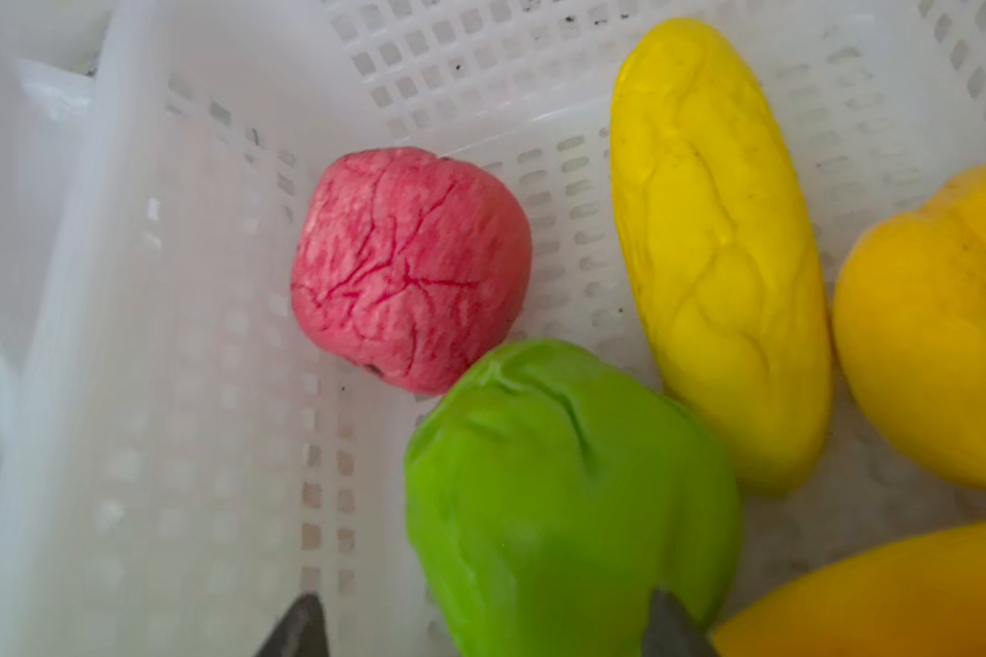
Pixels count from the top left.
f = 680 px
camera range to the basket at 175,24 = 20.5cm
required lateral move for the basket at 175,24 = left
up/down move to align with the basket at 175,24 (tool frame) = up by 5.1cm
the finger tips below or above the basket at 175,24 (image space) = below
